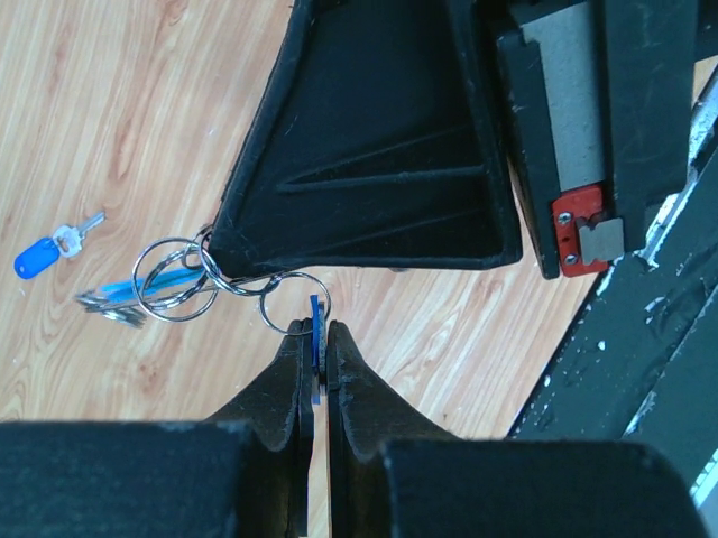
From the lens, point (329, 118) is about 9.7 cm away.
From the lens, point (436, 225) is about 11.0 cm away.
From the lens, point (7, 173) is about 39.1 cm away.
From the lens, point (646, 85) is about 6.6 cm away.
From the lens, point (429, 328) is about 36.1 cm away.
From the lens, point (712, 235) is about 32.7 cm away.
